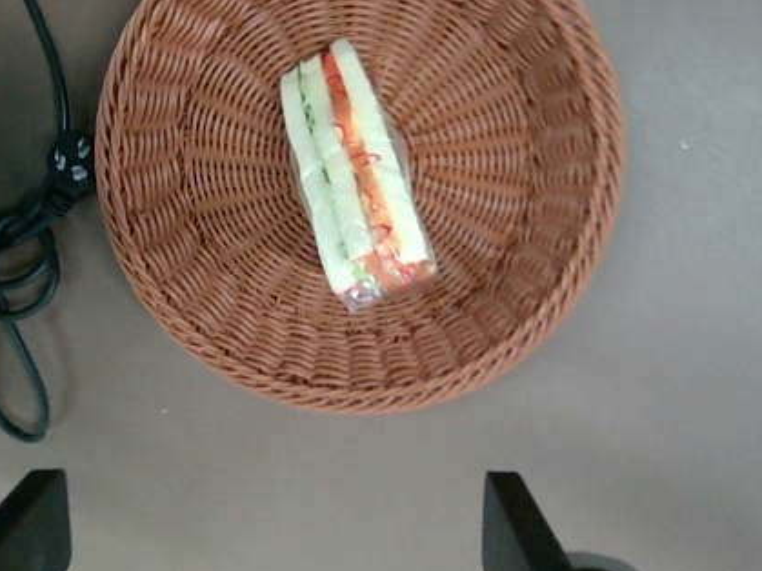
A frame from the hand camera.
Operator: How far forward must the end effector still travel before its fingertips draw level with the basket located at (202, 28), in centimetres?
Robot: 27.0 cm
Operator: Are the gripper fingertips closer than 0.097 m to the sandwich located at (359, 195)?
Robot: no
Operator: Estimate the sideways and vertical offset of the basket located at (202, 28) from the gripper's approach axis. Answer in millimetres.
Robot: 62 mm to the left; 141 mm up
